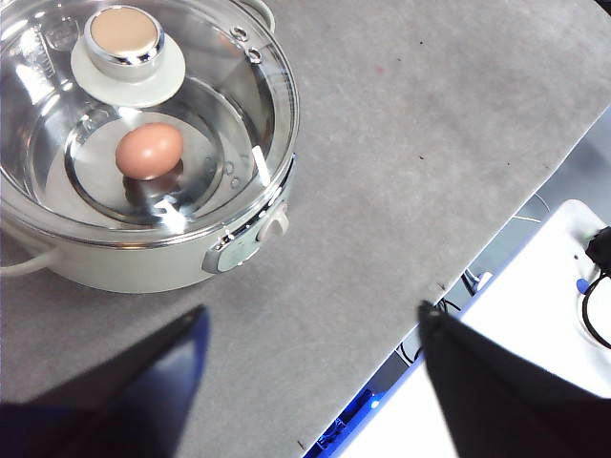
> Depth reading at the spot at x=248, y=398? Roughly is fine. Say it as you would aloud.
thirty-eight centimetres
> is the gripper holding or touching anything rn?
no, nothing
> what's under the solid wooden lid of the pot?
The lid isn't wooden, it's clear with a metal rim, and there's a brown egg under it.
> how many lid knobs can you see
just one
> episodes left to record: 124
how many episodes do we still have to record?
124 episodes
